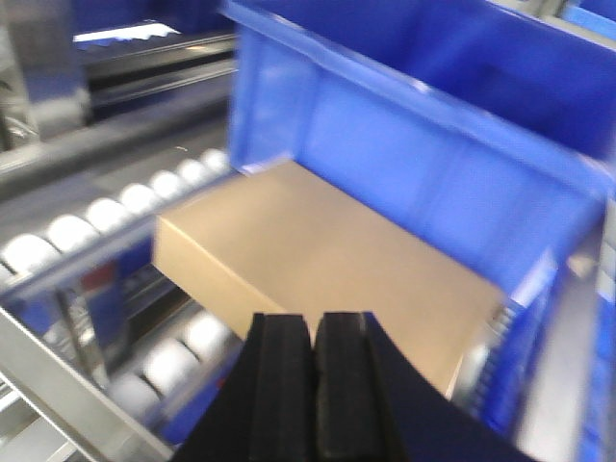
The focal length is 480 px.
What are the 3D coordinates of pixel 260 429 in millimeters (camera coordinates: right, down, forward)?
(-8, 35, 78)

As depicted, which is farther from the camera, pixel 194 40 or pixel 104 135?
pixel 194 40

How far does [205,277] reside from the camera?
13.10 inches

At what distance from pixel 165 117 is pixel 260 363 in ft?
1.533

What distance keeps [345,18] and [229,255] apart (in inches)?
13.91

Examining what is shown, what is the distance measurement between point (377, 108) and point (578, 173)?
0.471ft

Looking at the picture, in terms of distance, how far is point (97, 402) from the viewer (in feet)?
0.901

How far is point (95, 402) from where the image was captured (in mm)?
275

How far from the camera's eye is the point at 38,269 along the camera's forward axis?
35.2 centimetres

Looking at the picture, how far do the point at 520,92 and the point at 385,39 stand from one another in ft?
0.676

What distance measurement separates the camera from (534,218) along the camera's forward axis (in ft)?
1.099

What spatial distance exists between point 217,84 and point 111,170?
0.601 ft

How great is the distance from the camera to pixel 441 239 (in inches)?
15.02

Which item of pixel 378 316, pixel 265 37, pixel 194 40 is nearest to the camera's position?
pixel 378 316

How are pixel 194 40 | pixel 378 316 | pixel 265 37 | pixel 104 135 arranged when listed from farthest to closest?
pixel 194 40, pixel 104 135, pixel 265 37, pixel 378 316

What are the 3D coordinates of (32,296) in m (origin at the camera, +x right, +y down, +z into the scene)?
(-0.192, 0.057, 0.335)

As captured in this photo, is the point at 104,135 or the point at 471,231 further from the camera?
the point at 104,135

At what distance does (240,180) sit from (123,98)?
0.694 feet

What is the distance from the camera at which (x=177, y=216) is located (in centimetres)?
35.0

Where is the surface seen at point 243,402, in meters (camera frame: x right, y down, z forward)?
(-0.011, 0.033, 0.084)

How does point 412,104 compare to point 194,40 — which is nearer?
point 412,104

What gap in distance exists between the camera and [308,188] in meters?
0.408

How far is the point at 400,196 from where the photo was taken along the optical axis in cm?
38.7
